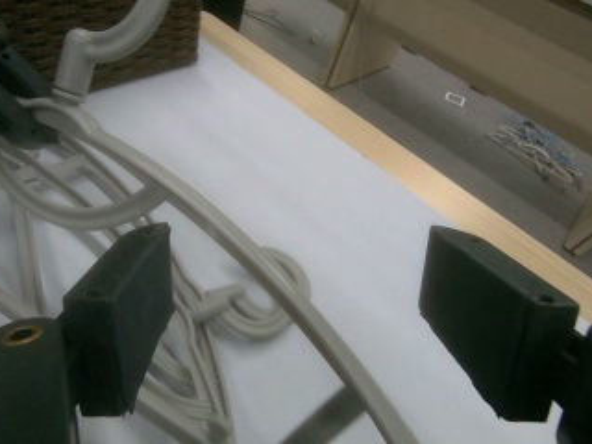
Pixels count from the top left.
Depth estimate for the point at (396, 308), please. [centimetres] 32.5
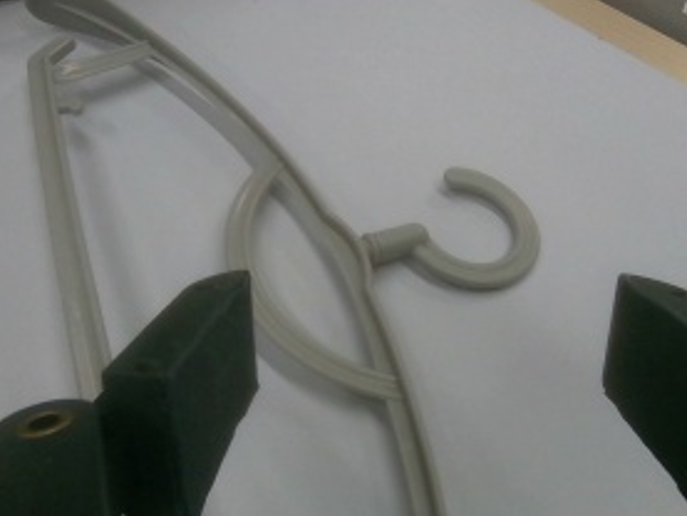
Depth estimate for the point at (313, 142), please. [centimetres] 26.6
